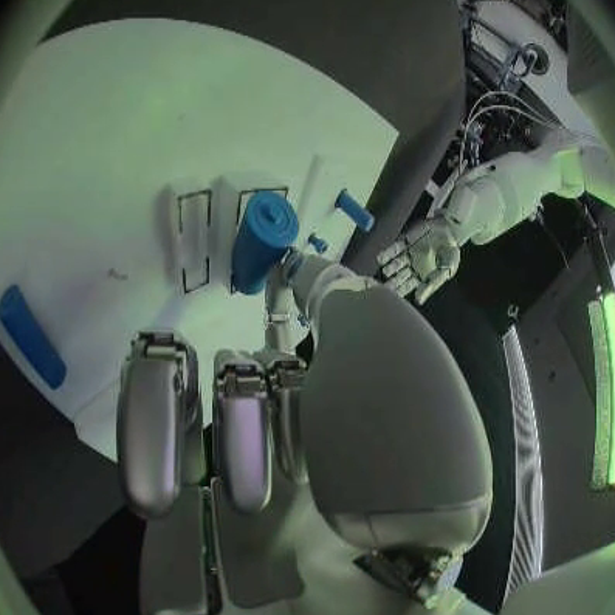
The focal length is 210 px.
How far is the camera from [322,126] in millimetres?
150

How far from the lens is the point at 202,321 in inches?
6.96

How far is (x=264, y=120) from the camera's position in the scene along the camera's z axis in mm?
110

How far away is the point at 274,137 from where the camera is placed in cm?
12.4

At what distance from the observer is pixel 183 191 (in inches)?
3.84

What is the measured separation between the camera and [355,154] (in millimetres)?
212

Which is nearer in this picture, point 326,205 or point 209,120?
point 209,120

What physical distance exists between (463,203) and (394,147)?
0.461 ft

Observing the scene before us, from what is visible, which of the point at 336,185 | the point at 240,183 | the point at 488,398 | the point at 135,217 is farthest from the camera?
the point at 488,398

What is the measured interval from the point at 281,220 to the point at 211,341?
0.447ft

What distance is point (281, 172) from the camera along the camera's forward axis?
0.148 metres

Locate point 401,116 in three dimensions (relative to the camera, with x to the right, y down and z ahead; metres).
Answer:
(0.128, -0.216, 0.235)

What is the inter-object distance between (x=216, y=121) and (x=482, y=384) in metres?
2.216

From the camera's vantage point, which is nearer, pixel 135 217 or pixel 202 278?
pixel 135 217

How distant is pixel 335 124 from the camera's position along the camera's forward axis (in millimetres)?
159

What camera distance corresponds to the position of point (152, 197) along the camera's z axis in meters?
0.085

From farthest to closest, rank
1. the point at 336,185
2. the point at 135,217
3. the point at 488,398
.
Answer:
the point at 488,398 → the point at 336,185 → the point at 135,217

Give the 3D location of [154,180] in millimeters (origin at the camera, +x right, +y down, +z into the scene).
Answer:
(-74, -51, 81)

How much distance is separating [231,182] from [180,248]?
0.045 m

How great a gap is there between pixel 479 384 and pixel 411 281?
1824mm

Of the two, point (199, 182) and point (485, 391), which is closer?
point (199, 182)

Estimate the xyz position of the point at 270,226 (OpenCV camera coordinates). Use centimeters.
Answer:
(-2.2, -3.8, 12.1)

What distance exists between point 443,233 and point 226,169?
0.343m
